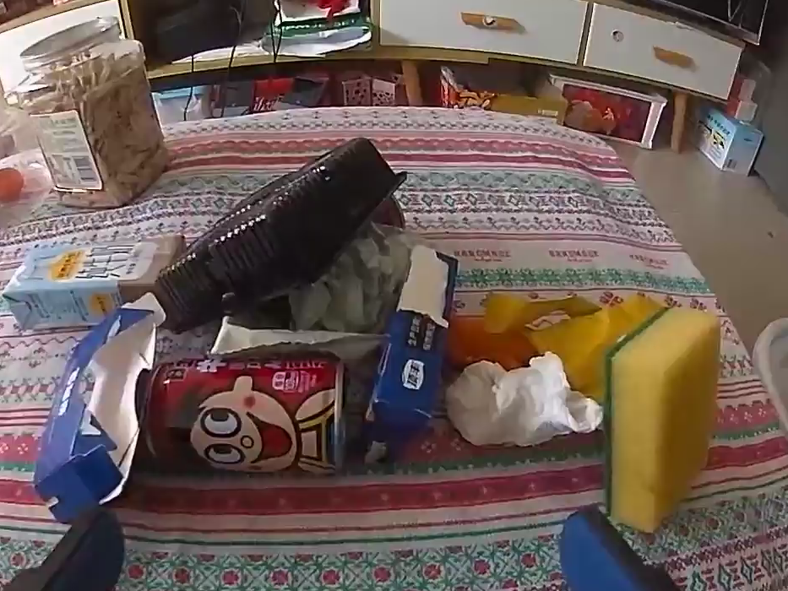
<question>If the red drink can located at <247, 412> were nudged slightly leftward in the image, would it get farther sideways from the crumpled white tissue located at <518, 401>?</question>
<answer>Yes.</answer>
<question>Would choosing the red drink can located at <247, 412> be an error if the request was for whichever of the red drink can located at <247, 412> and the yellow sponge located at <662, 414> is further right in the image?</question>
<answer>Yes.</answer>
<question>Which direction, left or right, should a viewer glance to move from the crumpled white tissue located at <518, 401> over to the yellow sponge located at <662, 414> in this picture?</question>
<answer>Right.</answer>
